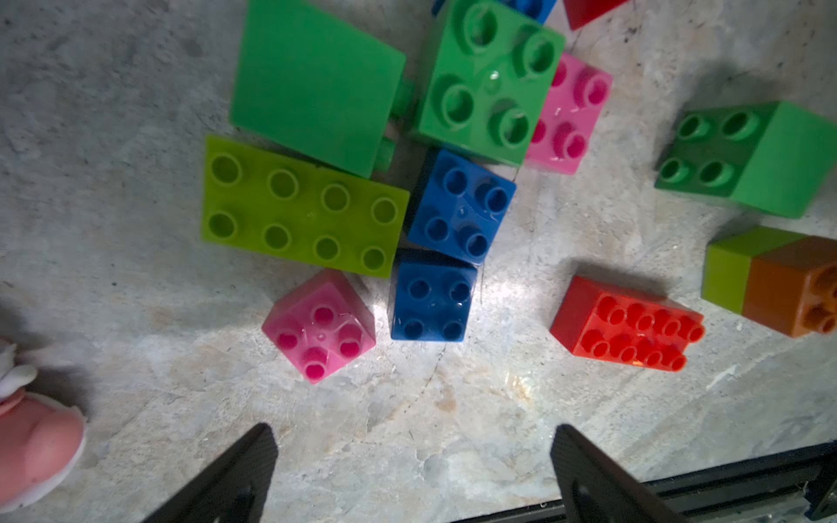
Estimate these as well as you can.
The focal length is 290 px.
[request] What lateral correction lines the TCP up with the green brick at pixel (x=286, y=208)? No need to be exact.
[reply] 4 cm to the left
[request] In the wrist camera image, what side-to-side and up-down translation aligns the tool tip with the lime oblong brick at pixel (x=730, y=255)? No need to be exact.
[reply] 16 cm to the right, 3 cm up
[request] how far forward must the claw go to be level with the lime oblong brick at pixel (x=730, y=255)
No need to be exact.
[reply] 7 cm
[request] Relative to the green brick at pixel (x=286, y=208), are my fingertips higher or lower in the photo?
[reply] lower
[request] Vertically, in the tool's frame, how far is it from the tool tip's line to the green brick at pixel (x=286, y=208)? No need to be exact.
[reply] 6 cm up
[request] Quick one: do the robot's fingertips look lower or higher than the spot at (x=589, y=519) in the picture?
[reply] higher
